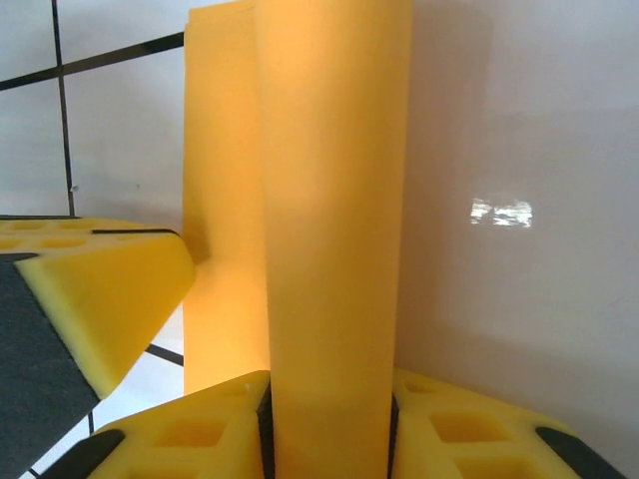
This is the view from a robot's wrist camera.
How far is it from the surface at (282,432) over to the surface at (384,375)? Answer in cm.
2.3

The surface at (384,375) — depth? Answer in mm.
66

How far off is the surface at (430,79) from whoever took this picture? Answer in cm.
7.8

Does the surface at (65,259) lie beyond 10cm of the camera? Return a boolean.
false

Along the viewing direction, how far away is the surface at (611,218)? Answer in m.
0.066

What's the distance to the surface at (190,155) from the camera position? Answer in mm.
117

